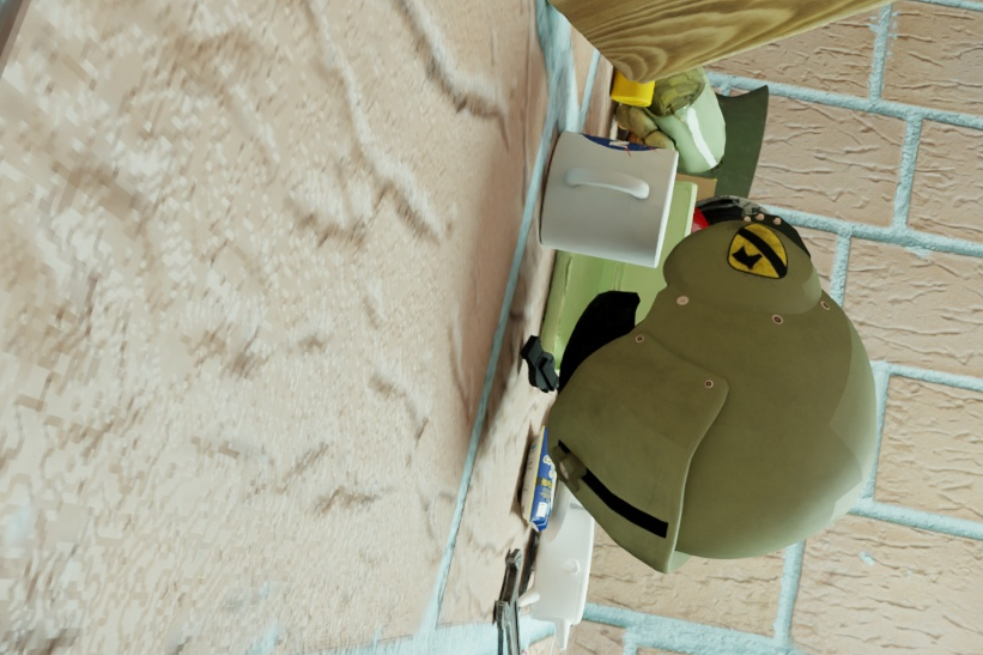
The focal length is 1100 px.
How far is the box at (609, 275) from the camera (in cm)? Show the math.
Edge pixels: (693, 182), (556, 372)
Actual size ~ 20.4 cm
Size in the image = sqrt((693 - 556)**2 + (372 - 182)**2) = 234 px
Distance from the camera = focal length * actual size / size in the image = 1100 * 20.4 / 234 = 95.9 cm
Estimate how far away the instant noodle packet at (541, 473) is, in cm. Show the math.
Edge pixels: (546, 429), (531, 528)
Actual size ~ 9.6 cm
Size in the image = sqrt((546 - 531)**2 + (528 - 429)**2) = 100 px
Distance from the camera = focal length * actual size / size in the image = 1100 * 9.6 / 100 = 105.6 cm
